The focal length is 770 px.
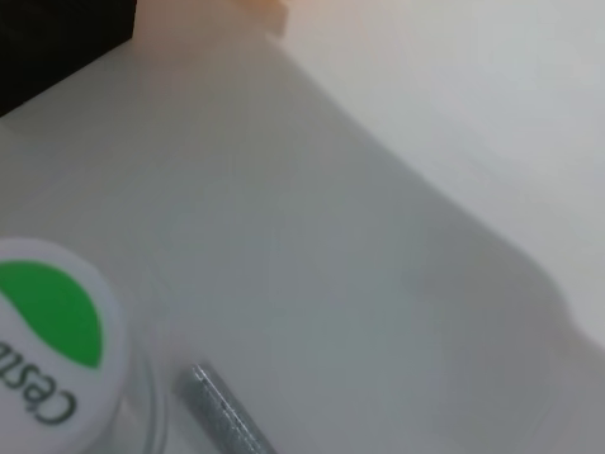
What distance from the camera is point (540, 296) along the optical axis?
34.4 cm

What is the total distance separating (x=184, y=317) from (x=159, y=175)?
0.198 ft

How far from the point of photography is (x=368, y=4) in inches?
14.93

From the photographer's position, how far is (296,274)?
31.3 cm

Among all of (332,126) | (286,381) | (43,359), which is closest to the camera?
(43,359)

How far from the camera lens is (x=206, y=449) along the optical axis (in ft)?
0.908

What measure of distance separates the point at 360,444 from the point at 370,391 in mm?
21

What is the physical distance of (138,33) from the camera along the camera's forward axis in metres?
0.335

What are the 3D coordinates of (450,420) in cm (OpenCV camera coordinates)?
(5.7, 7.5, 30.9)

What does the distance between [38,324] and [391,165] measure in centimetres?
25.7

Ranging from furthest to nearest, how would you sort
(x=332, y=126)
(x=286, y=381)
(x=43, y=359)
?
(x=332, y=126) → (x=286, y=381) → (x=43, y=359)

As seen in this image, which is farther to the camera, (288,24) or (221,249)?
(288,24)

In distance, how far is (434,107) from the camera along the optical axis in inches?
14.43

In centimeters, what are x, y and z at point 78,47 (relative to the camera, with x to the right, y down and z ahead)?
(-8.9, -7.2, 30.2)

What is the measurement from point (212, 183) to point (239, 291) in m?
0.047

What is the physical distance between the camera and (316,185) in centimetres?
33.2

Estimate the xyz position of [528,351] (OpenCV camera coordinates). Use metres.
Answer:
(0.093, 0.052, 0.331)

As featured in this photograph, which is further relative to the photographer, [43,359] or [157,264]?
[157,264]

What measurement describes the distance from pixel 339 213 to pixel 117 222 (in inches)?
3.68

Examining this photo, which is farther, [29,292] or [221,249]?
[221,249]

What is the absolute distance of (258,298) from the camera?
0.997 ft

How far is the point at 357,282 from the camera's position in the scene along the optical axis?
32.0 cm

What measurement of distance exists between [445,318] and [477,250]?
3.7cm
